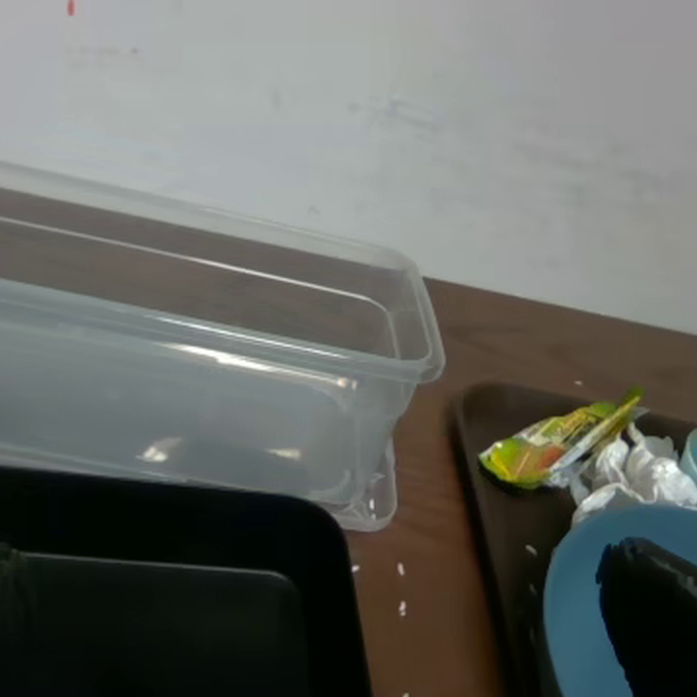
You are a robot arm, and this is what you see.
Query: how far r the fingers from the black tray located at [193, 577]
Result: 20.1 cm.
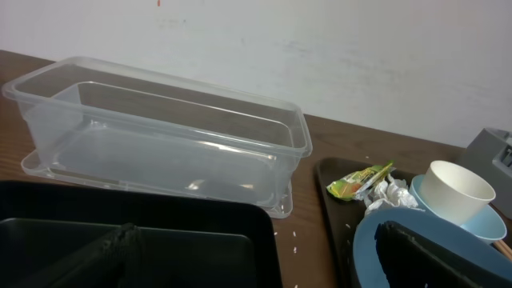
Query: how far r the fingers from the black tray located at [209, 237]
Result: 20.1 cm.
